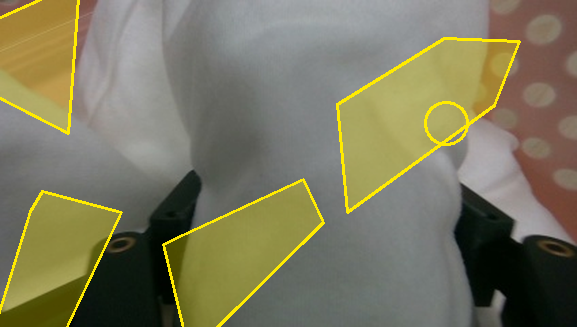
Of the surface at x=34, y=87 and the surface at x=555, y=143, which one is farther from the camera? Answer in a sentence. My answer is the surface at x=34, y=87.
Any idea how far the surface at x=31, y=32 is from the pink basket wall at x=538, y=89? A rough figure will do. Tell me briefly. approx 21 centimeters
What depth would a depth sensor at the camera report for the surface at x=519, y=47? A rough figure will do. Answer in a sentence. That's 10 centimeters.
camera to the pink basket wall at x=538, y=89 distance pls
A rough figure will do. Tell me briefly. Maybe 10 centimeters.
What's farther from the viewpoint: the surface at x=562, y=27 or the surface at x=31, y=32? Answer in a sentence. I think the surface at x=31, y=32.
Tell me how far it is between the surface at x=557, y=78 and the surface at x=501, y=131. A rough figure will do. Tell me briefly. Best guess: 2 centimeters.
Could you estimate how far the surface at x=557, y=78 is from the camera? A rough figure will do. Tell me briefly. 9 centimeters or so.
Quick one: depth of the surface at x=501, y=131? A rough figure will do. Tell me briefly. Around 11 centimeters.
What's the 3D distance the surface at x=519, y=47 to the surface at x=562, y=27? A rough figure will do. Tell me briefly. Just about 1 centimeter.
